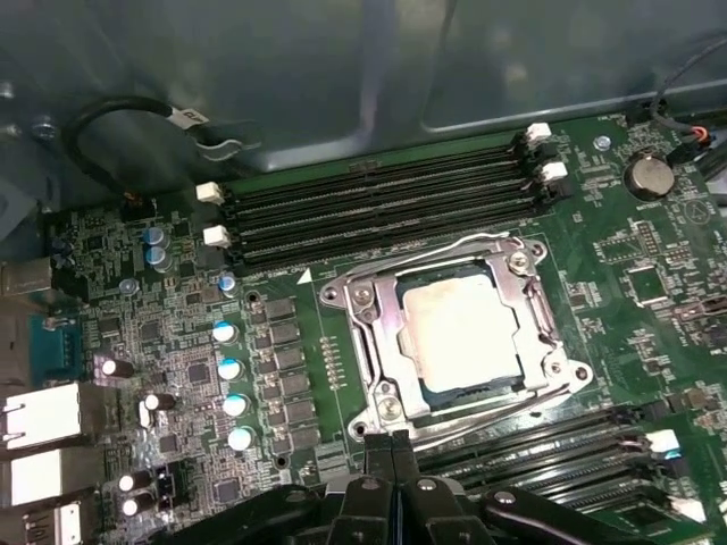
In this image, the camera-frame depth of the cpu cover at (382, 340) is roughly 7.1 inches.
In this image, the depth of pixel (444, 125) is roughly 8.2 inches.
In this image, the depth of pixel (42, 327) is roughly 6.8 inches.
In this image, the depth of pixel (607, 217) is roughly 8.2 inches.
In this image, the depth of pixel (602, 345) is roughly 7.5 inches.
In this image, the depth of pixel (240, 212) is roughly 7.7 inches.
